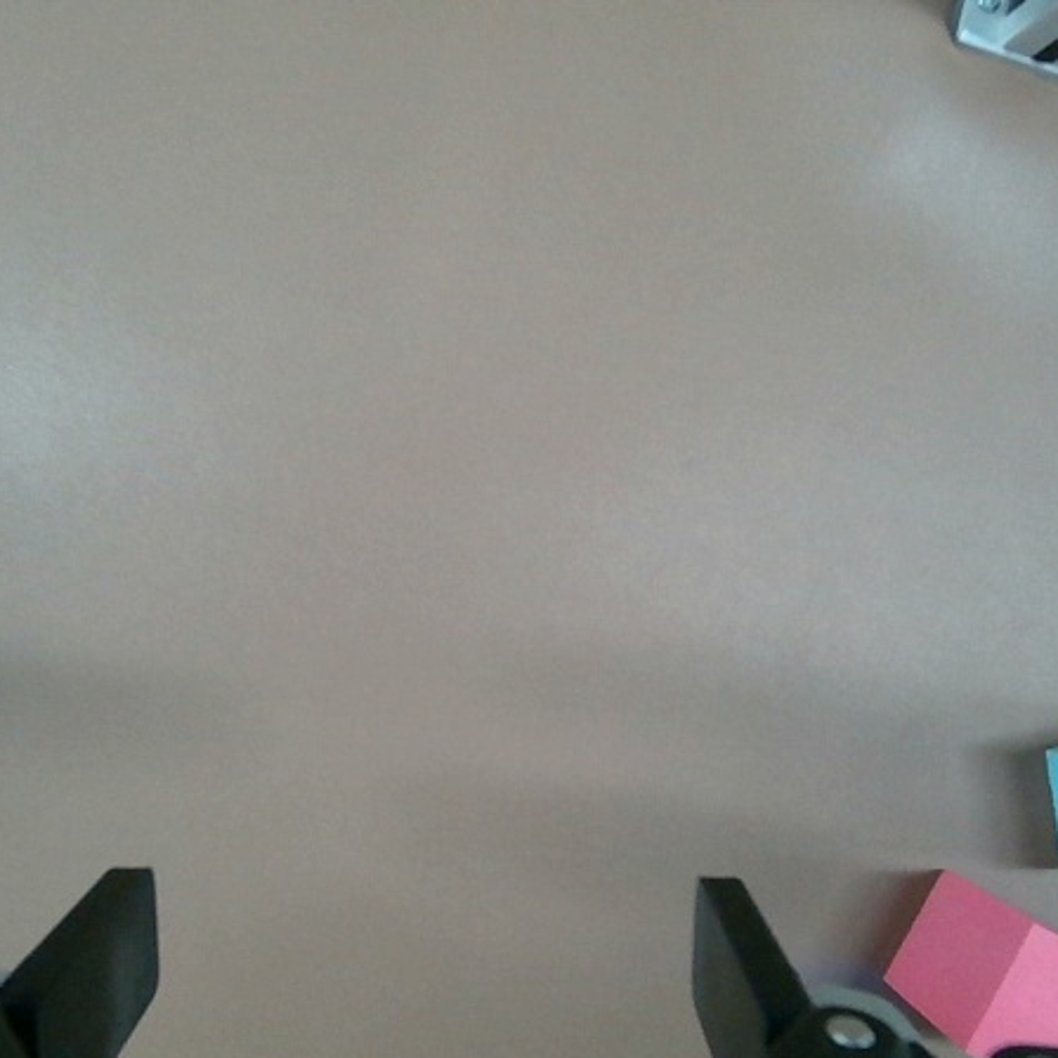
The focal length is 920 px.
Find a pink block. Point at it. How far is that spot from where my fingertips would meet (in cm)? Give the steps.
Where the fingertips would meet: at (427, 923), depth ≈ 16.4 cm
Pink block: at (988, 974), depth ≈ 36.8 cm
Forward = object depth − fingertip depth = 36.8 − 16.4 = 20.4 cm
Right of the fingertips ≈ 21.5 cm
Down from the fingertips ≈ 9.9 cm
Total distance = √(forward² + right² + down²) = √(20.4² + 21.5² + 9.9²) = 31.2 cm
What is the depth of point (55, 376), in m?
0.368
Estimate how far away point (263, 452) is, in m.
0.378
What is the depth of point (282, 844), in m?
0.387
